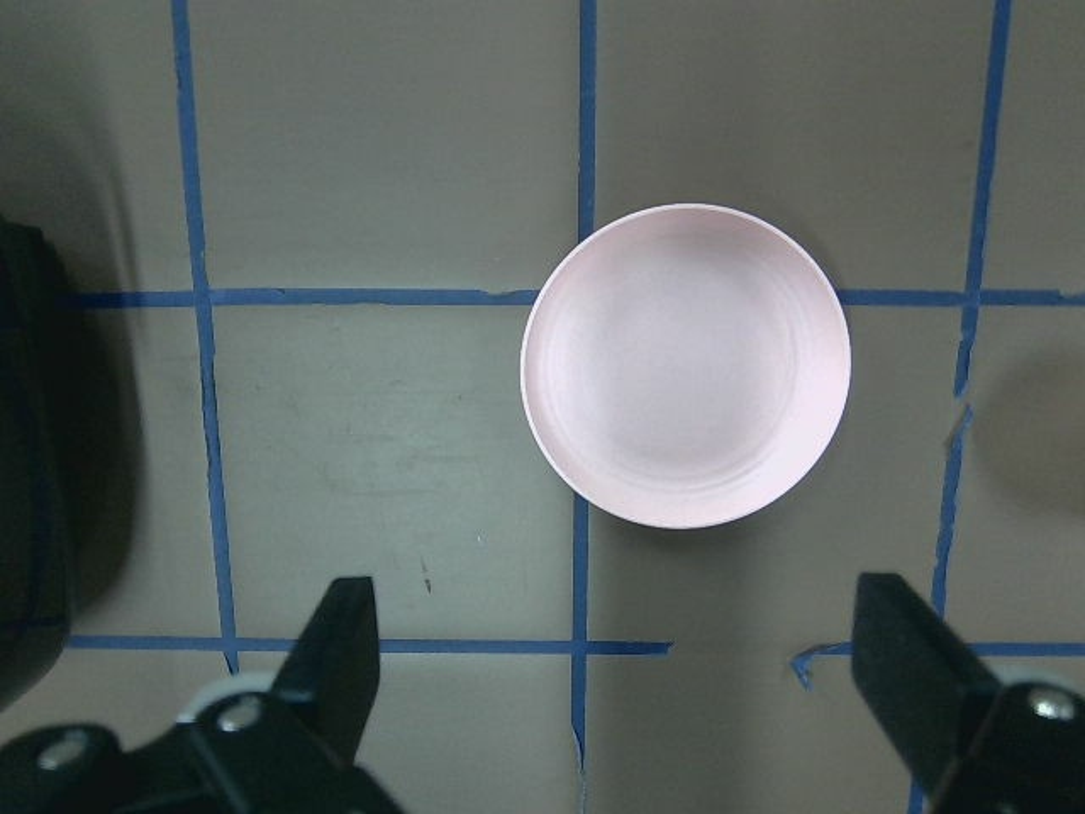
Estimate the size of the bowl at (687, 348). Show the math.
Physical span ≈ 19.5 cm
Edge pixels: (521, 366), (850, 366)
Span in the image = 850 − 521 = 329 px
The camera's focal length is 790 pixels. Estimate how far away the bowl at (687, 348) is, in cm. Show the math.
Distance = focal length × physical span ÷ span in the image = 790 × 19.5 ÷ 329 = 46.8 cm
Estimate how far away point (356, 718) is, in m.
0.130
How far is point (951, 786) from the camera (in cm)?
8.0
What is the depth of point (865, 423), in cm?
50.3
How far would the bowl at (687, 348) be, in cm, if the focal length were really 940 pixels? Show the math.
Distance = focal length × physical span ÷ span in the image = 940 × 19.5 ÷ 329 = 55.7 cm
